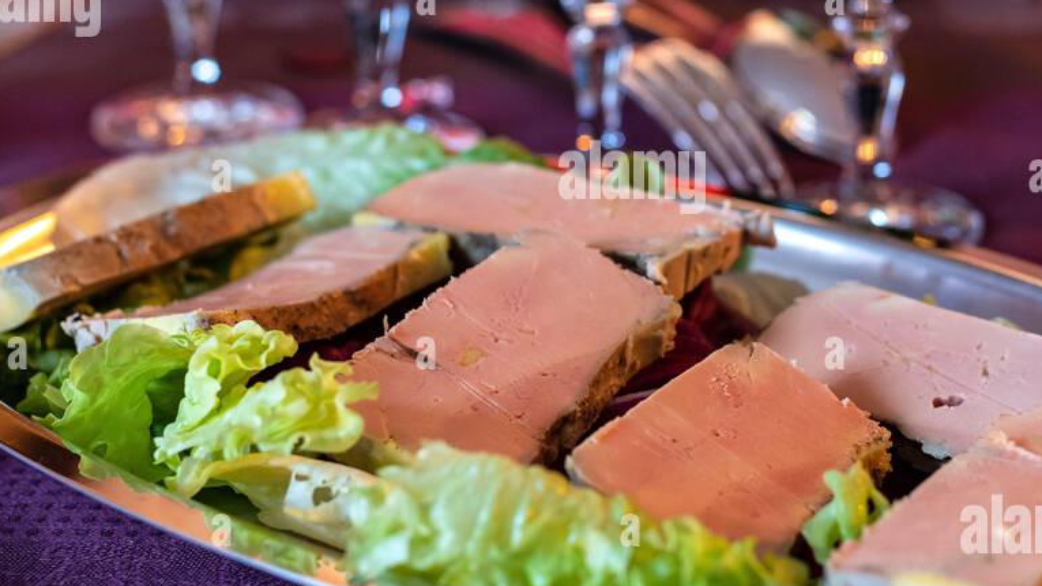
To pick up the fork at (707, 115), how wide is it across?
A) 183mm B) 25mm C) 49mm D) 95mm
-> B)
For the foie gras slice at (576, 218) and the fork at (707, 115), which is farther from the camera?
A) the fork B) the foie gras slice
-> A)
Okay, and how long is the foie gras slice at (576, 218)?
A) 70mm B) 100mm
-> B)
